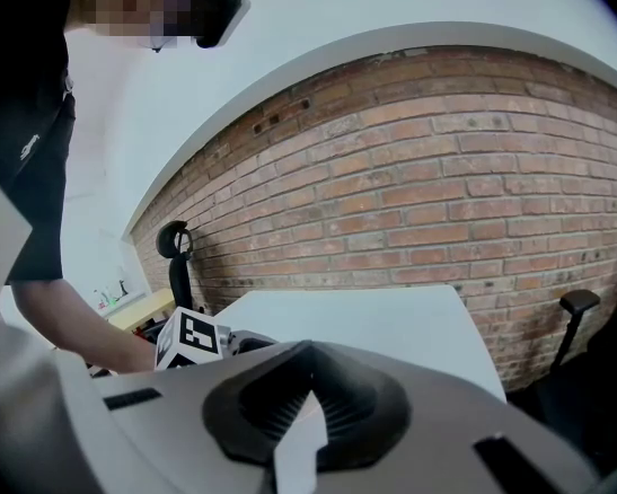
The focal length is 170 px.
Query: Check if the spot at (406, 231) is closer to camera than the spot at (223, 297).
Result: Yes
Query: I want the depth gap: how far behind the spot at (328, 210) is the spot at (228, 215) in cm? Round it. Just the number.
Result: 18
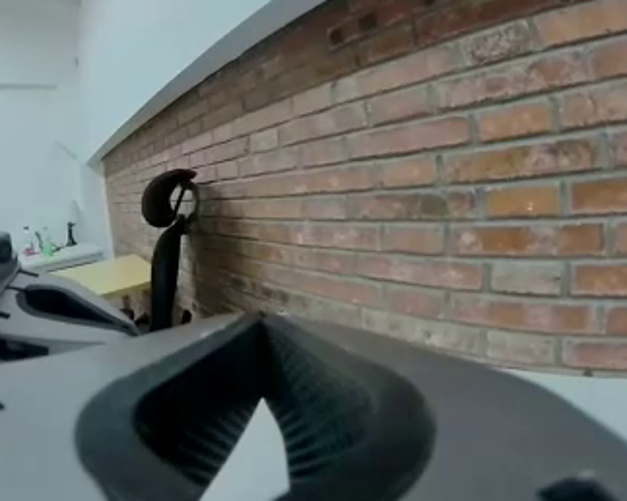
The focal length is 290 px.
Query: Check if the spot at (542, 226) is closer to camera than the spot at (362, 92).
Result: Yes
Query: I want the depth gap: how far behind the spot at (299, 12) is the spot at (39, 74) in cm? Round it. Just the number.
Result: 93
